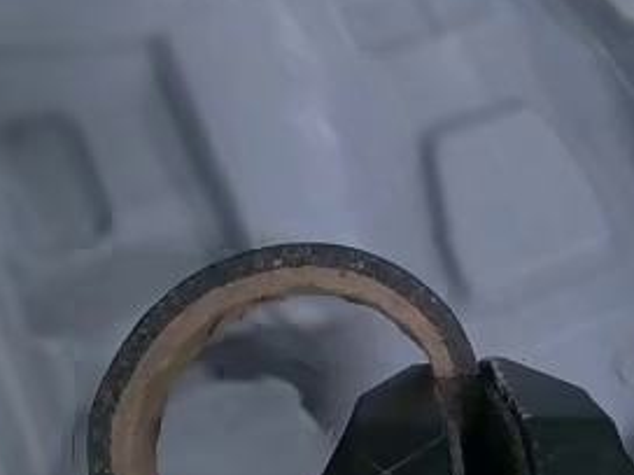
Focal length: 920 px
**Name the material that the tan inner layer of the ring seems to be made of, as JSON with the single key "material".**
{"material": "cardboard"}

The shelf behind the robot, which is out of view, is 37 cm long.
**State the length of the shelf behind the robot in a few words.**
37 cm long.

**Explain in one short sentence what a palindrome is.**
A palindrome is a word or phrase that reads the same forwards and backwards.

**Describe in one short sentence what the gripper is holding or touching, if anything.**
The gripper is holding the edge of a dark ring with a tan inner layer.

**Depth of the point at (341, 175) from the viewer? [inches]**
approximately 5.8 inches

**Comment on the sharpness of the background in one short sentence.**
The background is blurry and lacks fine detail.

